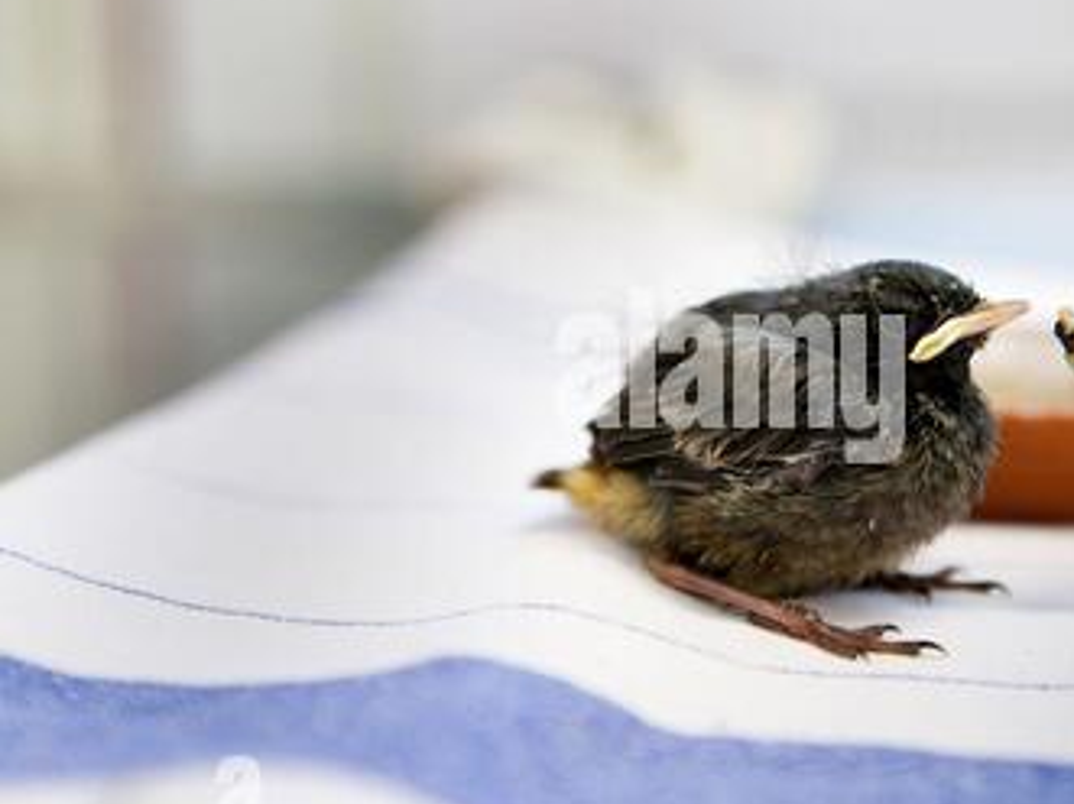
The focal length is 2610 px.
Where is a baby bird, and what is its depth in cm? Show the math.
Location: (796, 442)
Endpoints: (614, 533), (1023, 306)
Span in pixels = sqrt((1023 - 614)^2 + (533 - 306)^2) = 468 px
Physical span: about 6.3 cm
Depth = focal length * physical span / span in pixels = 2610 * 6.3 / 468 = 35.1 cm
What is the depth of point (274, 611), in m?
0.334
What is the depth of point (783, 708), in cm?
31.7
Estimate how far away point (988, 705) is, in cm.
31.7
